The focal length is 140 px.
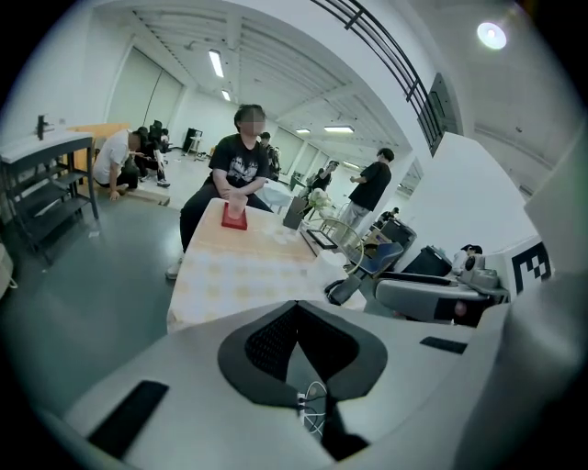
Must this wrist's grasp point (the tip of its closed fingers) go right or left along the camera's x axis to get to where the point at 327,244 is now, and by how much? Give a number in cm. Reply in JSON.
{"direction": "right", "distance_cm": 14.9}

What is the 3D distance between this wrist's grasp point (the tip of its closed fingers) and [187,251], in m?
0.373

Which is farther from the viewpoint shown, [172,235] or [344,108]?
[344,108]

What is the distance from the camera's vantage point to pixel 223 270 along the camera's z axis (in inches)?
13.53

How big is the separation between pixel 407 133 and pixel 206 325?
2999 mm

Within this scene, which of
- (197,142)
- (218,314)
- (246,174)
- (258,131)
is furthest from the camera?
(197,142)

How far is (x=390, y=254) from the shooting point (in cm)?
124.0

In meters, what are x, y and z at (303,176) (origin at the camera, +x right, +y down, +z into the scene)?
(0.375, -2.485, 5.720)

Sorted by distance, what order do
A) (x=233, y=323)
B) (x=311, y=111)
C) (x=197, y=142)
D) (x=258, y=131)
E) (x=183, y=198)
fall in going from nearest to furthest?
(x=233, y=323), (x=258, y=131), (x=183, y=198), (x=311, y=111), (x=197, y=142)

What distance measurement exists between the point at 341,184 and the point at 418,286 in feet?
20.716

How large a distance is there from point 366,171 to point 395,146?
2.169 meters

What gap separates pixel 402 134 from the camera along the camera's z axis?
5.449 feet

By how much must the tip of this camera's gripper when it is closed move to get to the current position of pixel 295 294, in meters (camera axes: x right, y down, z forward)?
(-0.007, 0.124, 0.278)

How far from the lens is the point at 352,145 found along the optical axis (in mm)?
3977

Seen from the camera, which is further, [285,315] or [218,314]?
[218,314]

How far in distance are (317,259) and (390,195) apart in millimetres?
2675

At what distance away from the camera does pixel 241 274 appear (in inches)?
14.18

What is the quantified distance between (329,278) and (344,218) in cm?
166.1

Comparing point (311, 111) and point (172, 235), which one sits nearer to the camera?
point (172, 235)

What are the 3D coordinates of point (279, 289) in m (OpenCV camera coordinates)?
(-0.043, 0.159, 0.380)

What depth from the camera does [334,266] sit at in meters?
0.430

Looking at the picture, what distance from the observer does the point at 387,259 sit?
1244 mm

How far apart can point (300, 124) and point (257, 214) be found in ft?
18.195

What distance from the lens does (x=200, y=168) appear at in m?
3.400

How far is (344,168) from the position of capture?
5.490m

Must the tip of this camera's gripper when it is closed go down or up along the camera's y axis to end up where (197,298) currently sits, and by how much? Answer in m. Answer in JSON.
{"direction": "down", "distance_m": 0.086}

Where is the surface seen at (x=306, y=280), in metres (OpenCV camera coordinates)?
(0.039, 0.159, 0.460)
